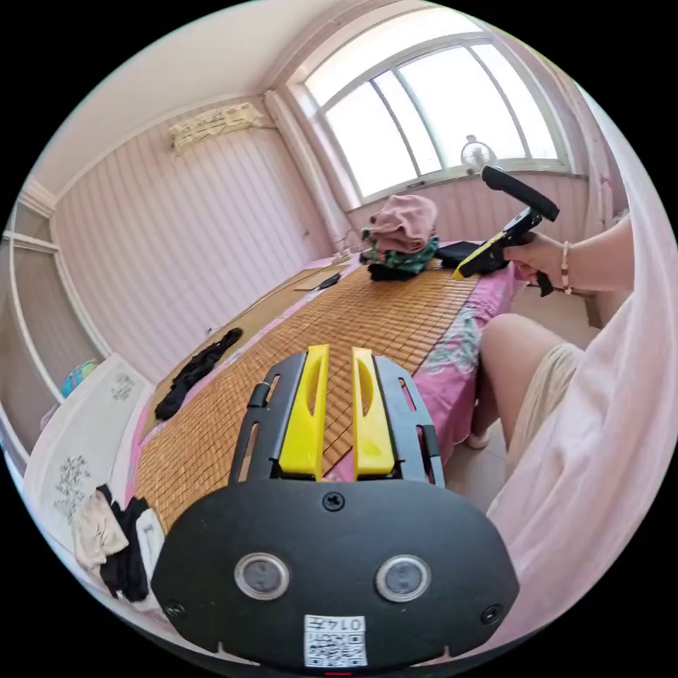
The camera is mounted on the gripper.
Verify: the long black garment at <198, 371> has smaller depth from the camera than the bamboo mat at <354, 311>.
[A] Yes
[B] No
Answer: [B] No
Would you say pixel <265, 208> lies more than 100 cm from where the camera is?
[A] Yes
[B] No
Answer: [A] Yes
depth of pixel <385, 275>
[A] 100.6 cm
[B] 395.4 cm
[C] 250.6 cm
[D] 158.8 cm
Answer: [A] 100.6 cm
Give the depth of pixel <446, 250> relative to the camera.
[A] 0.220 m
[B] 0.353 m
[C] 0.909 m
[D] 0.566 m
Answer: [C] 0.909 m
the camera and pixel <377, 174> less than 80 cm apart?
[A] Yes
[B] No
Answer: [B] No
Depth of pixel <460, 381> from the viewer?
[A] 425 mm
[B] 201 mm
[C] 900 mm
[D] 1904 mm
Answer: [A] 425 mm
